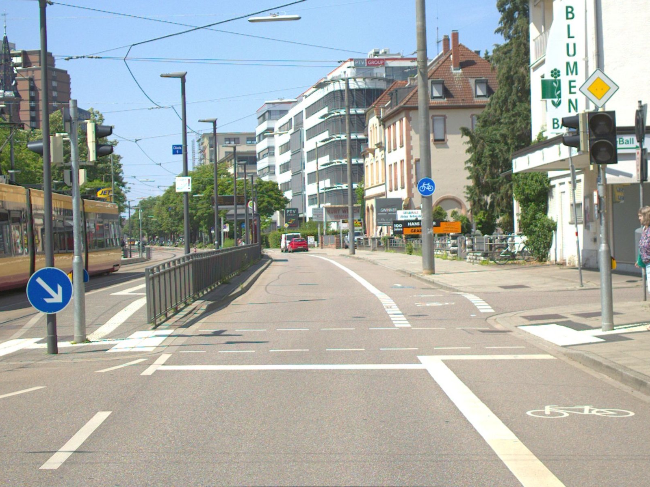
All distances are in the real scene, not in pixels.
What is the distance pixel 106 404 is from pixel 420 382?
140 inches

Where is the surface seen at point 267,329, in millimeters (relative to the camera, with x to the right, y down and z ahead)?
(-922, 1367, 22207)

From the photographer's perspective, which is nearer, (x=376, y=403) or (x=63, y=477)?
(x=63, y=477)

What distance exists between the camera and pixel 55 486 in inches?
342

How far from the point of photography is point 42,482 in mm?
8775

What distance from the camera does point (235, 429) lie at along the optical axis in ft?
36.7

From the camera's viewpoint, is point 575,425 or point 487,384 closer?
point 575,425

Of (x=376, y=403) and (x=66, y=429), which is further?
(x=376, y=403)

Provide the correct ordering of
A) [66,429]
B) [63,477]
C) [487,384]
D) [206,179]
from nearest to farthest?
[63,477], [66,429], [487,384], [206,179]

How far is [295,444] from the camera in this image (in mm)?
10481

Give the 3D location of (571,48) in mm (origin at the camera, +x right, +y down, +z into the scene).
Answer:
(7336, -5784, 41428)

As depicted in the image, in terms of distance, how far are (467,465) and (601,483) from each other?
100 cm

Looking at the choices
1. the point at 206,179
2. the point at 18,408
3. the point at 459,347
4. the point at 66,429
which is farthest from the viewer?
the point at 206,179

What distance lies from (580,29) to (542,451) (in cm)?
3277

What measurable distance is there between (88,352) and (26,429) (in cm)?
723

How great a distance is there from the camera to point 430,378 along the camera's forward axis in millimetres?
15075

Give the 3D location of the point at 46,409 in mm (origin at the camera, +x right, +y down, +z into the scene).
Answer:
(-2509, 1486, 12521)

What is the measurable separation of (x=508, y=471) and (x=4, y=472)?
3342 millimetres

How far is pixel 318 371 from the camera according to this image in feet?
51.5

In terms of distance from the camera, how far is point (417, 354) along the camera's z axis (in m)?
17.7

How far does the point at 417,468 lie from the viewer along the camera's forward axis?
9341mm

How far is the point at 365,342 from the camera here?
19.8 metres

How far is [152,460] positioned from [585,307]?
1742cm
